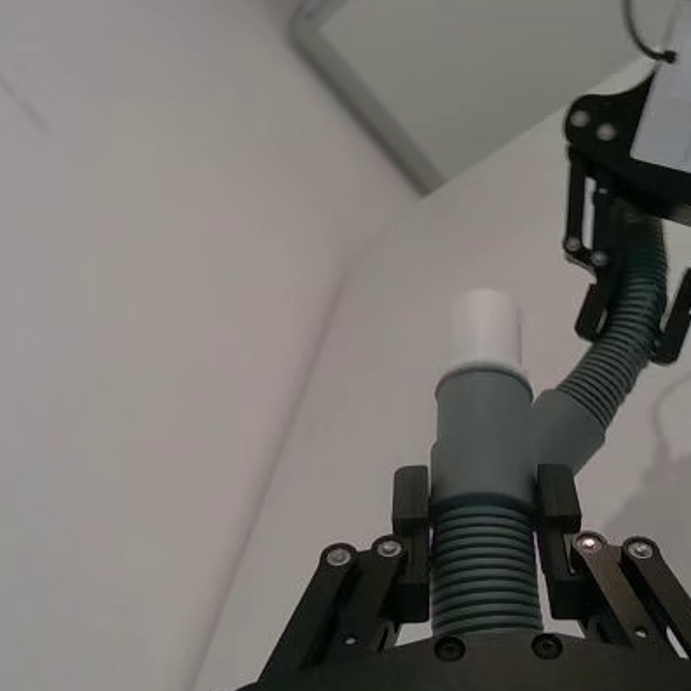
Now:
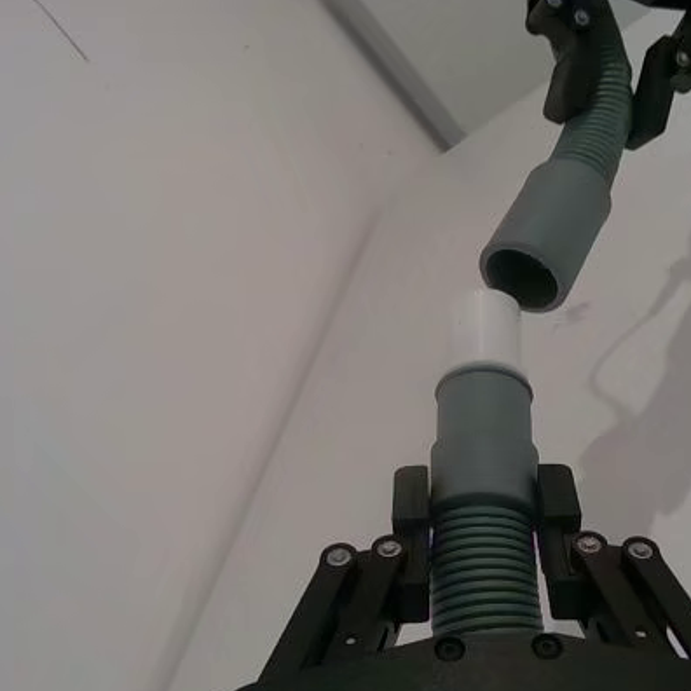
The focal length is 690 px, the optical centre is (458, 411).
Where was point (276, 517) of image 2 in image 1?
[254, 615]
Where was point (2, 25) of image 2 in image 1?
out of view
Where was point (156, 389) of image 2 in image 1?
[124, 477]
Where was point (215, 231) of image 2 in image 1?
[181, 299]
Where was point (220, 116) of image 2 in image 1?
[183, 176]
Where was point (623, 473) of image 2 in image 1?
hidden
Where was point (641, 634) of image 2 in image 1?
on the gripper
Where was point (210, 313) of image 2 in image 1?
[178, 387]
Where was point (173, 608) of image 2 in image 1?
out of view
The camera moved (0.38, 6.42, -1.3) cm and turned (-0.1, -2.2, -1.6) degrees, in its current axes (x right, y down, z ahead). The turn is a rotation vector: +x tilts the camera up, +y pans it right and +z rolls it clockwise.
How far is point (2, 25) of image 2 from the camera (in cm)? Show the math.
Same point in image 1: out of view, so can't triangulate
Depth by eye ≈ 54.6 cm
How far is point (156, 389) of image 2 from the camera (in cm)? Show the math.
Same point in image 1: (124, 477)
Lens distortion: small
Without the rotation = (124, 477) rotated by (0.1, 2.2, 1.6) degrees = (155, 466)
Disparity in y = 466 - 389 = 77 px
Pixels from centre = 466 - 411 = 55 px
Depth = (focal length × move down - pixels from centre × move ahead) / disparity = (690 × 6.42 - 55 × (-1.3)) / 77 = (4429.8 - (-71.5)) / 77 = 4501.3 / 77 = 58.5 cm
